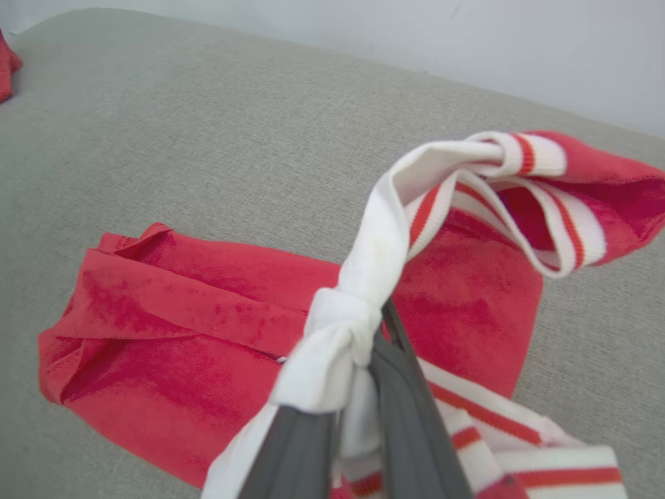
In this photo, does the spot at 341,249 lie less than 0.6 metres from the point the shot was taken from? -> yep
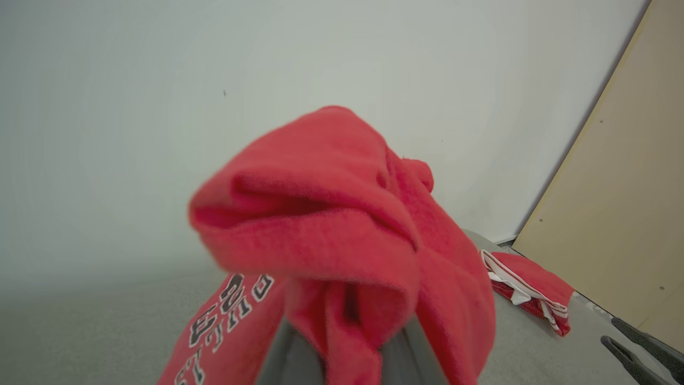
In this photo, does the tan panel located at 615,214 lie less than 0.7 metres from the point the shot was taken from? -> nope
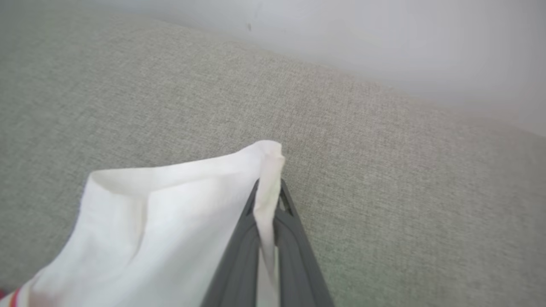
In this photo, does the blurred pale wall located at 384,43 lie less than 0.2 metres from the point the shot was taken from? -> nope
